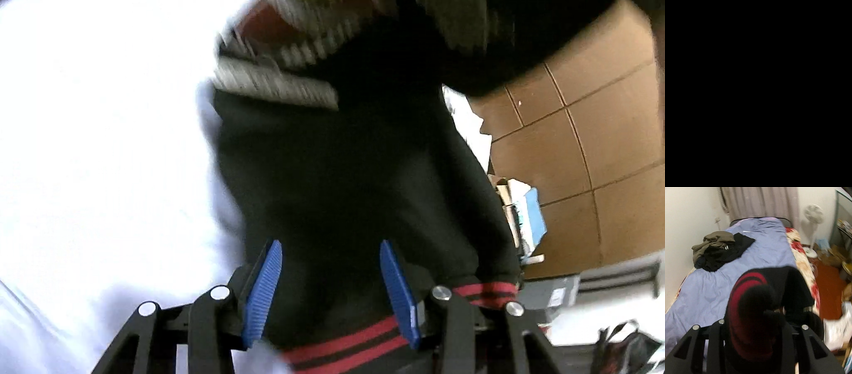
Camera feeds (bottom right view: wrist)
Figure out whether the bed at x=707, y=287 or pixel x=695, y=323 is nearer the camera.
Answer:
Pixel x=695, y=323
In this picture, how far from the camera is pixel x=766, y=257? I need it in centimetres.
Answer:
66.2 centimetres
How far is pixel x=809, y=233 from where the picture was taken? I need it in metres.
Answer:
1.304 metres
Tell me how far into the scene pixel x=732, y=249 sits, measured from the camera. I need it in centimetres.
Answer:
63.3 centimetres
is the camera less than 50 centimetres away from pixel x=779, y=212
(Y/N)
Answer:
N
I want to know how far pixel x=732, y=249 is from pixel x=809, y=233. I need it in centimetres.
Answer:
149.7 centimetres
